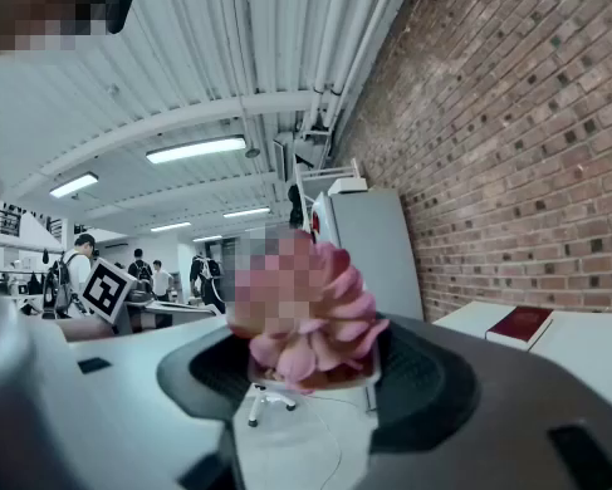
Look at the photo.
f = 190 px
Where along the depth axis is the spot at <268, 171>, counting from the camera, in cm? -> 348.5
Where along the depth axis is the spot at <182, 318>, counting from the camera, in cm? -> 24.2
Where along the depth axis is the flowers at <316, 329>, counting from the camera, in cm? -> 7.3
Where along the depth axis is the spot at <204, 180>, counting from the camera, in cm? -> 336.7
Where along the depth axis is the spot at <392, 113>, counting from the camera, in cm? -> 109.0
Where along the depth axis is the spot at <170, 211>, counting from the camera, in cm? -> 394.8
